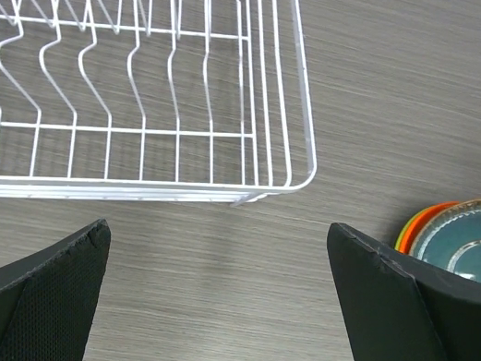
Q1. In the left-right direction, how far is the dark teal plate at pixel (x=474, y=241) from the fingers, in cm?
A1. 24.1 cm right.

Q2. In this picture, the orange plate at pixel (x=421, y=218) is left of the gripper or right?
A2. Right.

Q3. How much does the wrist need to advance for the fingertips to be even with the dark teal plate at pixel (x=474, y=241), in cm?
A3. 9.9 cm.

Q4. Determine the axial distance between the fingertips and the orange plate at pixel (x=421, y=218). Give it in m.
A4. 0.117 m.

